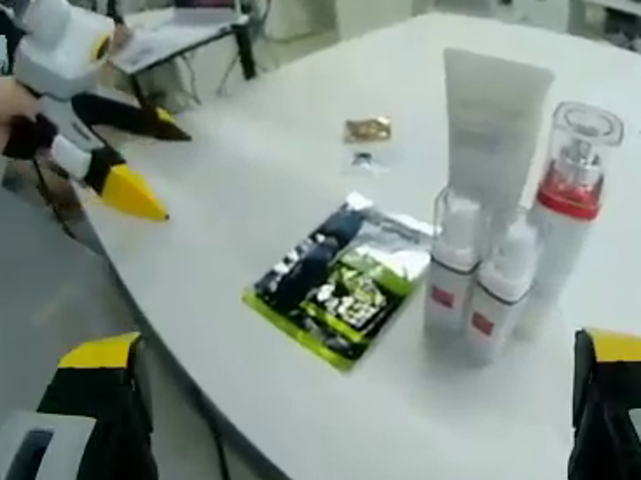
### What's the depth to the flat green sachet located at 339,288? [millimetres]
305 mm

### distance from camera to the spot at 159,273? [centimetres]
34.7 cm

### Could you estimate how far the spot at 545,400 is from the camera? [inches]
7.9 in

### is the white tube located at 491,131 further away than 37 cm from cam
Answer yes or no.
no

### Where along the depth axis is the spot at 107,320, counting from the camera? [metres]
0.313 m

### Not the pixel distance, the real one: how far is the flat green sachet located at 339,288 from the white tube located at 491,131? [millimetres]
179 mm

